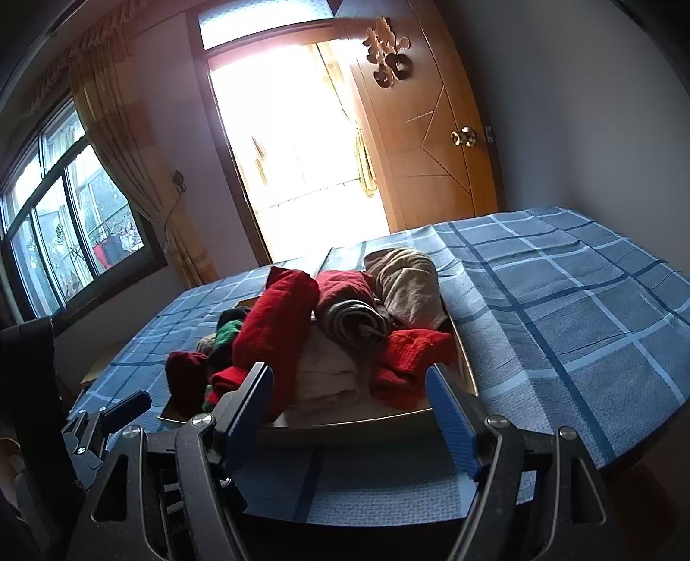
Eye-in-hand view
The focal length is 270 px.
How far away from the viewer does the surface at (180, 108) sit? 36.1 inches
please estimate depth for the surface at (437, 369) 4.2 inches
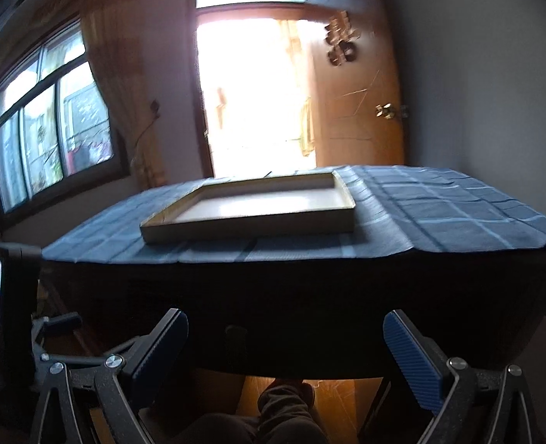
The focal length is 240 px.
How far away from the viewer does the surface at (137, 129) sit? 47.4 inches
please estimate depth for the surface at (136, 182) 54.0 inches
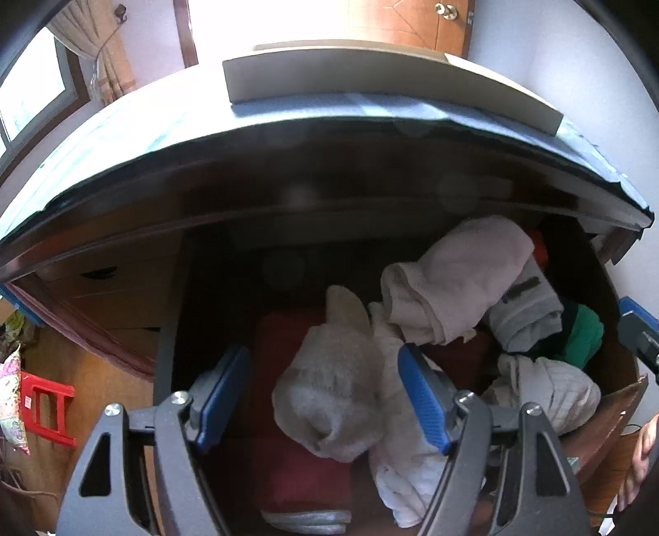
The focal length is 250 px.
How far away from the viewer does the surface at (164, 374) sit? 5.2 inches
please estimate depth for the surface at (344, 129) 3.8 inches
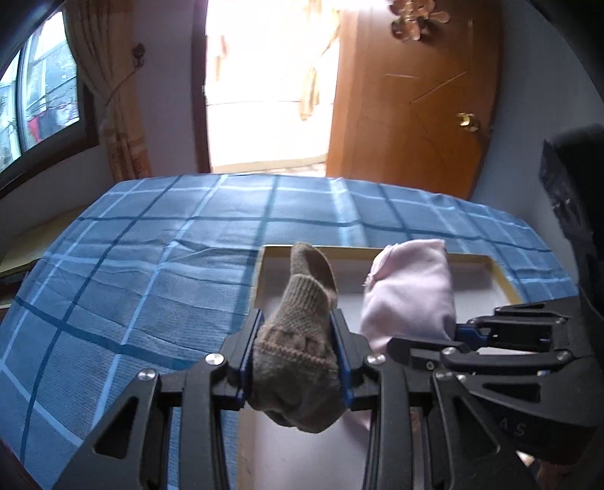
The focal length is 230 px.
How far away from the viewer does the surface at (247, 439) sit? 4.4 inches
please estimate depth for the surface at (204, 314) 7.5 inches
